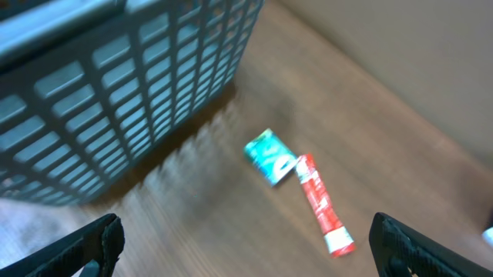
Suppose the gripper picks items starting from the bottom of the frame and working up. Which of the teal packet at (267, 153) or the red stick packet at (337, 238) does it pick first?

The red stick packet

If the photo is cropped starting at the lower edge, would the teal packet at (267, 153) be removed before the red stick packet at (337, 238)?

No

